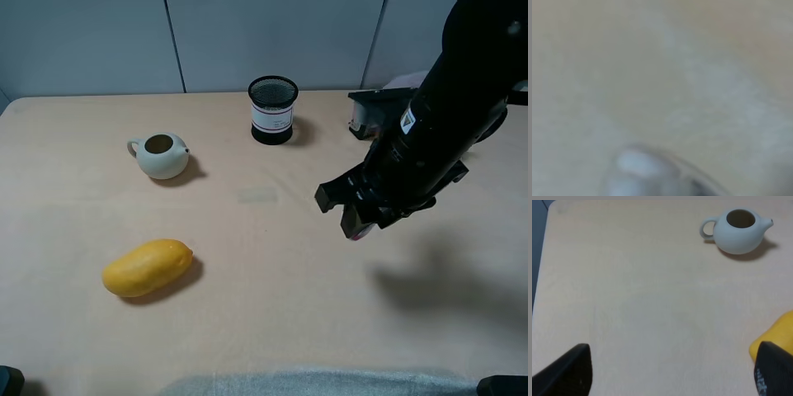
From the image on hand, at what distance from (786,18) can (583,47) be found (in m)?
0.079

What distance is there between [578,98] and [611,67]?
0.76 inches

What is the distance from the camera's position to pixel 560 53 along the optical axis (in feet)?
0.769

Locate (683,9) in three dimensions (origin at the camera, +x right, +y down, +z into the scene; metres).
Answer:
(0.008, -0.034, 0.226)

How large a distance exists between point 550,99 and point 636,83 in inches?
1.44

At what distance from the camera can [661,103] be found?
0.773 ft

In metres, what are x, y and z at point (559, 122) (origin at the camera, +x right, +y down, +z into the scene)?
(-0.043, 0.010, 0.242)

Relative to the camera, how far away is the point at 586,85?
237 millimetres

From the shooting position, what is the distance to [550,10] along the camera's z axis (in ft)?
0.756

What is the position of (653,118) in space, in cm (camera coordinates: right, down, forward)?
(-0.4, 0.8, 23.7)

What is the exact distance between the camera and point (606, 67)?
0.234 meters

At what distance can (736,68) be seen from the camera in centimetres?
22.9

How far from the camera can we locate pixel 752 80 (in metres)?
0.230

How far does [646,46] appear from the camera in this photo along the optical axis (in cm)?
23.0

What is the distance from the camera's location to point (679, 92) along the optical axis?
0.767 feet

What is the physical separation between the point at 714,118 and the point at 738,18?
4.1cm

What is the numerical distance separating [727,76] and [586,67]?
2.24 inches

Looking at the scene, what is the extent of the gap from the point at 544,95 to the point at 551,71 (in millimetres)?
11
